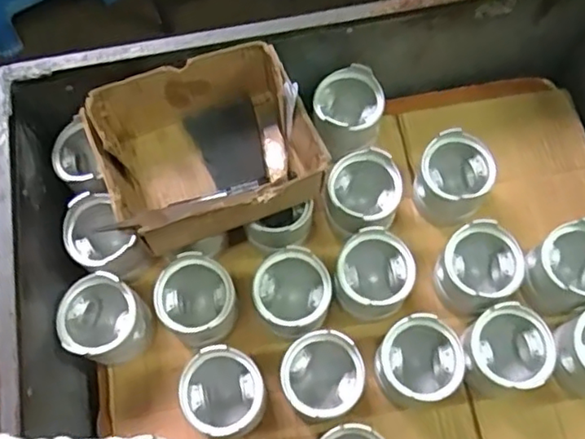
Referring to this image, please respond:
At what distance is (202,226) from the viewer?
604mm

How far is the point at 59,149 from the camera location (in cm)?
70.2

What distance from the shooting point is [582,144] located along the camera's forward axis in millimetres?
791

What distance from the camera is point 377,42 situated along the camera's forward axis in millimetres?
729

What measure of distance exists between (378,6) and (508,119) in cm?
24.7

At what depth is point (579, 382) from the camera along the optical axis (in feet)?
2.243

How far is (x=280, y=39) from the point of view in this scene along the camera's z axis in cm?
69.0

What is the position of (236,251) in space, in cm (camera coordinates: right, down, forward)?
(-6.8, 3.9, 74.4)

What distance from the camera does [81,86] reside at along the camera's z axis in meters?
0.683

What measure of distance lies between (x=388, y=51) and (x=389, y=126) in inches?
4.05

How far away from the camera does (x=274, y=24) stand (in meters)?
0.681

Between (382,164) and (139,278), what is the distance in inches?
12.56

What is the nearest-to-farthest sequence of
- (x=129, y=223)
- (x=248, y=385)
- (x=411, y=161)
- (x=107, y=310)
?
(x=129, y=223) < (x=248, y=385) < (x=107, y=310) < (x=411, y=161)

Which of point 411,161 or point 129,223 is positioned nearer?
point 129,223

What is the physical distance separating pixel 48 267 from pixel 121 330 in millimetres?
106

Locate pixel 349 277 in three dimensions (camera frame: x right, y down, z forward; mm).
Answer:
(63, 64, 668)

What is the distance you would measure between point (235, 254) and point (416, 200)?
229 mm

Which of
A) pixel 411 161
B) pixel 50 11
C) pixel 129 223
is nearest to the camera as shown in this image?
pixel 129 223

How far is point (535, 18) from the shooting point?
74.5 cm

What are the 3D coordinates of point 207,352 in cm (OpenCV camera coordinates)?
(-8.7, 13.5, 62.1)

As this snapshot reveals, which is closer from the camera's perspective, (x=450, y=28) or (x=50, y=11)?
(x=450, y=28)

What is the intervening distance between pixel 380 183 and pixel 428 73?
0.587 ft

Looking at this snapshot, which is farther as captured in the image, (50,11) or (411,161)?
(50,11)
